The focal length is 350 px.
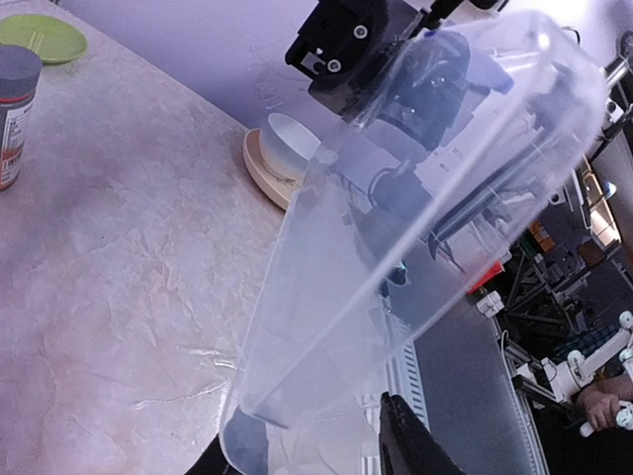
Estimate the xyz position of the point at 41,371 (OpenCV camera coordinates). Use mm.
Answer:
(-173, 84, 160)

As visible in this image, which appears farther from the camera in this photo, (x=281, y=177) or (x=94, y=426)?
(x=281, y=177)

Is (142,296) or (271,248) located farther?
(271,248)

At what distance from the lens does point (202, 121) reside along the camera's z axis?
49.3 cm

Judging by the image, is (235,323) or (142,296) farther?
(235,323)

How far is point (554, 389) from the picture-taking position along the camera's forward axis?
0.772 metres

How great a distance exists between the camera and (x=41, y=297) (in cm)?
18.8

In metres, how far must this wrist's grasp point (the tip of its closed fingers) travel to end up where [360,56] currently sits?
0.153

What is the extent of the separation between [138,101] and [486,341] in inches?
31.33

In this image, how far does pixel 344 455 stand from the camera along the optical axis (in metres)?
0.270

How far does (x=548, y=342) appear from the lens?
8.750 feet

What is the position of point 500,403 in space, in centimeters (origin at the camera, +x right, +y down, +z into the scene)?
(34.9, 31.4, 55.3)

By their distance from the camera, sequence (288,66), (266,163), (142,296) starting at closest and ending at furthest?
1. (142,296)
2. (266,163)
3. (288,66)

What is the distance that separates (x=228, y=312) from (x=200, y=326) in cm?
3.6

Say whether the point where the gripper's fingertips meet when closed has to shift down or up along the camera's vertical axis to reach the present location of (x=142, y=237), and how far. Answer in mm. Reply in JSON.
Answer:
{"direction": "up", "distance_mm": 51}

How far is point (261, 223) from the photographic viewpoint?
0.432 metres

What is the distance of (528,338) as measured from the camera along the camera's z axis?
2913mm

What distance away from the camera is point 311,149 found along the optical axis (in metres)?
0.506

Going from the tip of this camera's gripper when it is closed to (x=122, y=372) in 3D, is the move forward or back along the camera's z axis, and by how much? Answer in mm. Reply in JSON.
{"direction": "forward", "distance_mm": 107}

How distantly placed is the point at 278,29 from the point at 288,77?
95mm

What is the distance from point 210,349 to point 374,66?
23.5 cm

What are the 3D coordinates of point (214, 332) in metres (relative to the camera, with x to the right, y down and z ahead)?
(-0.087, 0.079, 0.280)

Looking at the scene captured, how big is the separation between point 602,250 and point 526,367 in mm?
3153

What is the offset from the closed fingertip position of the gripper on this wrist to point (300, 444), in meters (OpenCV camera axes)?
(-0.016, 0.119, 0.160)

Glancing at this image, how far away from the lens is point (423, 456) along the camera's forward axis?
61mm

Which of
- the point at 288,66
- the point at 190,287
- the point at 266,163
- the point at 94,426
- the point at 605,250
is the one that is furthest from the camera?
the point at 605,250

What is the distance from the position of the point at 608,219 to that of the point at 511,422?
4.193 m
